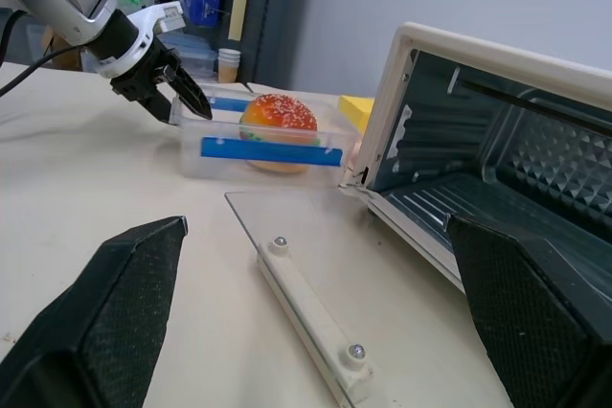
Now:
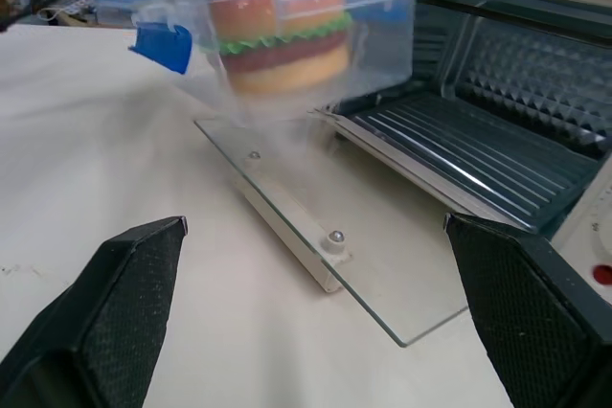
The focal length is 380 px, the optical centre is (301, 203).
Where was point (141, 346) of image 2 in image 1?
on the gripper
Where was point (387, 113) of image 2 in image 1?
[422, 193]
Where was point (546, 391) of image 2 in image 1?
on the gripper
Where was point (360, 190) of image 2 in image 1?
[388, 279]
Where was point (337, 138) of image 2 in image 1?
[370, 214]
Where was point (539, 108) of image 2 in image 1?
[589, 204]
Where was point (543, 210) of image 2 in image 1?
hidden
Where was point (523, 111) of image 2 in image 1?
[571, 204]
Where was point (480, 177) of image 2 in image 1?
hidden
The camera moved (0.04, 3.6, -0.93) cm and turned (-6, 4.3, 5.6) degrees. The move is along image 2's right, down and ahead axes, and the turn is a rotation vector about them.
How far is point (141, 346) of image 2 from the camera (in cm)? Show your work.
Match in image 1: it moves with the camera, so can't triangulate
Depth by eye ≈ 7.2 cm
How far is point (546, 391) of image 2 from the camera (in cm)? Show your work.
Match in image 1: it moves with the camera, so can't triangulate
Depth by eye ≈ 6.3 cm
